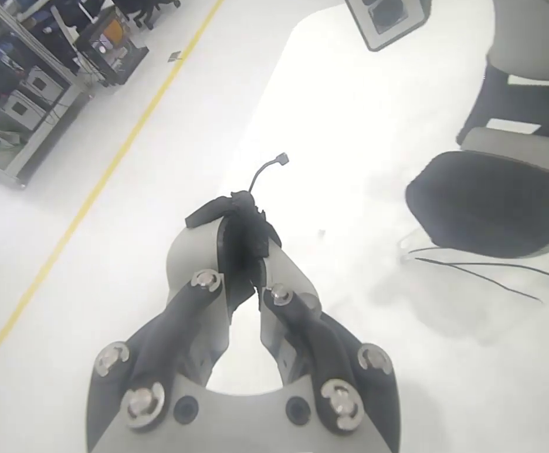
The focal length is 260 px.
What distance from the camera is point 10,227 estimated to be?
2021 millimetres

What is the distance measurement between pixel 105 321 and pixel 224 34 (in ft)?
7.357

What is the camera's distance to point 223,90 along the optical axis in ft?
5.693

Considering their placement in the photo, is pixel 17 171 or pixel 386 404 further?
pixel 17 171

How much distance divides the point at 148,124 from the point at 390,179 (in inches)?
82.16

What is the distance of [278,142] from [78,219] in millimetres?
1932

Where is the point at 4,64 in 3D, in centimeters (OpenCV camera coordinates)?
(-254.6, -152.3, 216.6)

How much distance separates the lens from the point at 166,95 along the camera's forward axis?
2000 millimetres

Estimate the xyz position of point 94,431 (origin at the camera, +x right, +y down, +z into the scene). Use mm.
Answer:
(-42, 48, 57)

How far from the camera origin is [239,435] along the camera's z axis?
0.058 m

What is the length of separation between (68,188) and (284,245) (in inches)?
92.97

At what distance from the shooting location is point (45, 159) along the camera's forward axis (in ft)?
7.624

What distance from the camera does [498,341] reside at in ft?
0.768

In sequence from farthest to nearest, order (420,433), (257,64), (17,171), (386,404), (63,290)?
(17,171) > (257,64) > (63,290) > (420,433) > (386,404)

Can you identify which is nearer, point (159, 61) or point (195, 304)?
point (195, 304)

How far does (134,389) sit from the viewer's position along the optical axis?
6.0 centimetres

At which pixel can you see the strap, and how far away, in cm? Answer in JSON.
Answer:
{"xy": [283, 159], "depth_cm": 40.0}

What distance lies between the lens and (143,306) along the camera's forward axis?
1.225m
